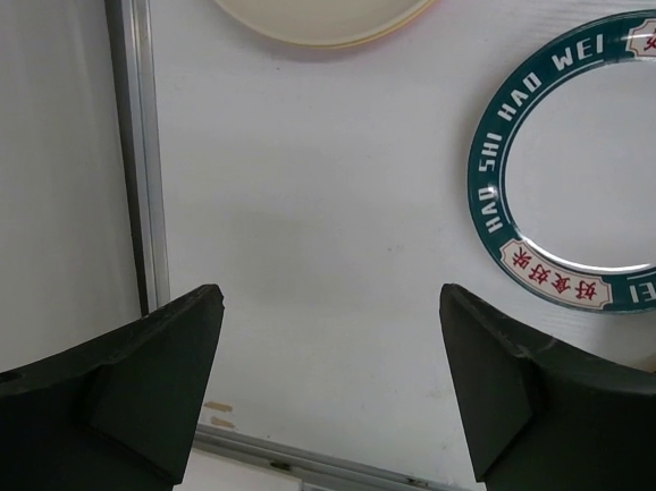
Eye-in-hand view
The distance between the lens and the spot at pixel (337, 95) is 31.5 centimeters.
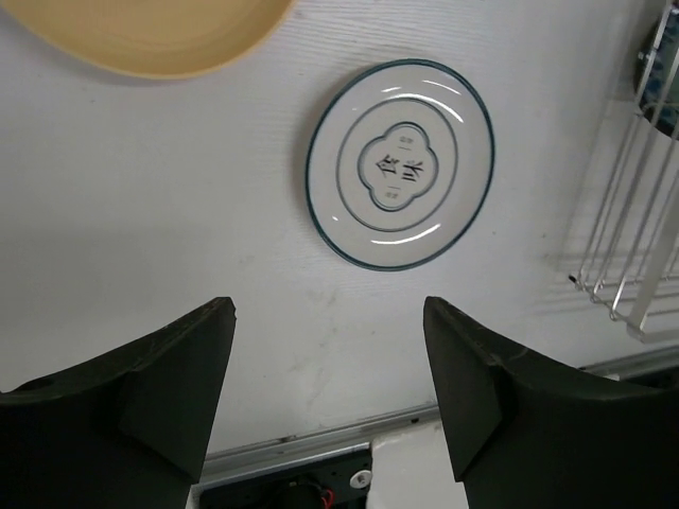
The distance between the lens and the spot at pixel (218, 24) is 26.9 centimeters.
